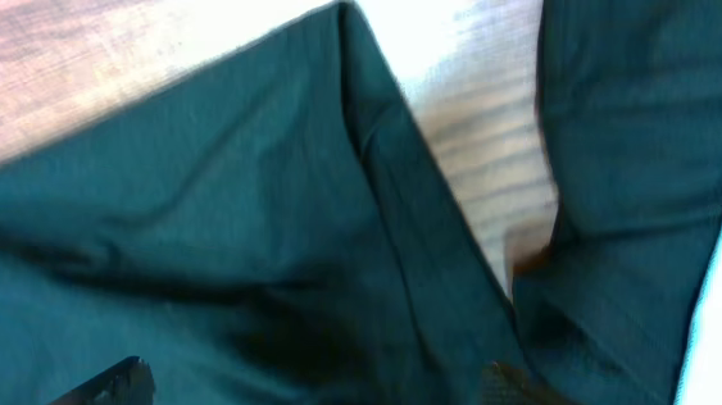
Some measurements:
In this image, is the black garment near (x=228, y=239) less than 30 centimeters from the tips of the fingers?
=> Yes
